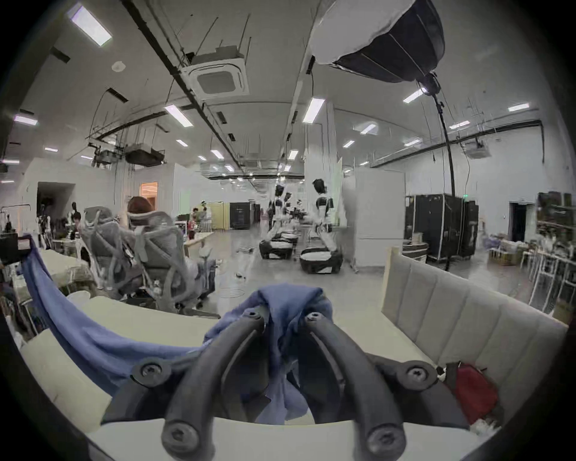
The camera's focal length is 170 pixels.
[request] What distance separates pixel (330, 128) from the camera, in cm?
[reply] 517.6 cm
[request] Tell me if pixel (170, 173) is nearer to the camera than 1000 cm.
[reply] yes
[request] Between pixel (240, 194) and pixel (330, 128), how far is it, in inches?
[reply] 181.5 in
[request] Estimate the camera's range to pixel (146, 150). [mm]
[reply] 4311 mm
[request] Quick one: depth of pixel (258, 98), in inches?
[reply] 179.5 in
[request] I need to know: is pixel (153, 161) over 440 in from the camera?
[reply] no
